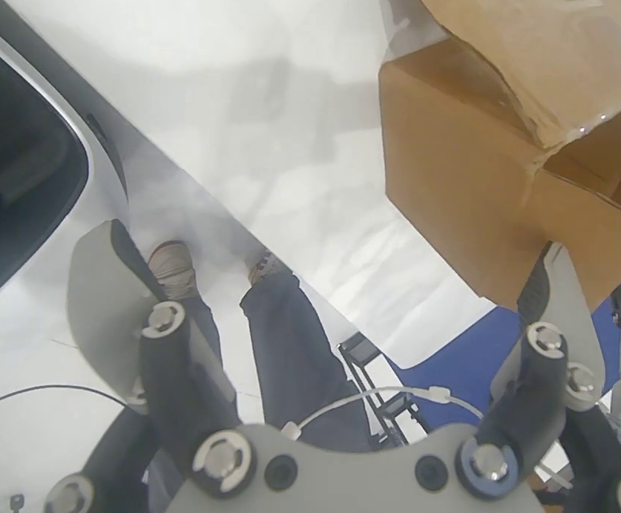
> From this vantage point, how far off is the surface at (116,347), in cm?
Roughly 9.1 centimeters.
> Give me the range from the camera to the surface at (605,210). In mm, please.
Roughly 87 millimeters.
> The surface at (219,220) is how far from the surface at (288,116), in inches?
Roughly 34.0 inches.
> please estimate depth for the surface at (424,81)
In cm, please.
Roughly 12.3 centimeters.
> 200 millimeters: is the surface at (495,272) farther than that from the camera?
No.
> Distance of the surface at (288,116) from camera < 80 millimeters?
No.
